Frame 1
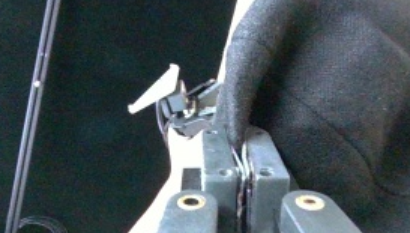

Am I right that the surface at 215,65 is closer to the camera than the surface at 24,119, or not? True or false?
false
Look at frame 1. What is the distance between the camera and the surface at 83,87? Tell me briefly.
The depth at the surface at 83,87 is 1.25 m.
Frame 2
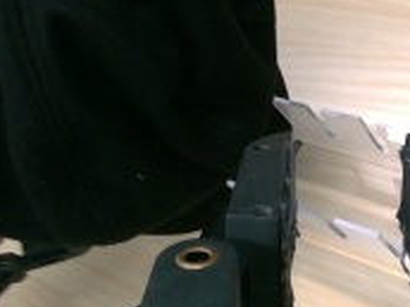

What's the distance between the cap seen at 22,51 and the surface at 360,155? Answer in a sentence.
Measured point to point, the cap seen at 22,51 and the surface at 360,155 are 0.23 m apart.
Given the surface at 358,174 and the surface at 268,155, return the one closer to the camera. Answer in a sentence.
Between the surface at 358,174 and the surface at 268,155, the one that comes first in depth is the surface at 268,155.
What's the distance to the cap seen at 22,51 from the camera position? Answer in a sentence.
The z-distance from the camera to the cap seen at 22,51 is 0.23 m.
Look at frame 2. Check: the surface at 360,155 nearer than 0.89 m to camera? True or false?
true
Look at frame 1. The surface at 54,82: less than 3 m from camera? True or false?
true
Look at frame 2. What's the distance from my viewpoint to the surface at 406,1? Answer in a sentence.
The distance between the lens and the surface at 406,1 is 0.40 m.
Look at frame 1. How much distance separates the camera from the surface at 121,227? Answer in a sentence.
In camera coordinates, the surface at 121,227 has a depth of 1.43 m.
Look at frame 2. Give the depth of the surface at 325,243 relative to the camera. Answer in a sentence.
The camera is separated from the surface at 325,243 by 0.35 m.
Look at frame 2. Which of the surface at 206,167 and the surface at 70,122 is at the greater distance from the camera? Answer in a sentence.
Of the surface at 206,167 and the surface at 70,122, the one sitting further away is the surface at 206,167.
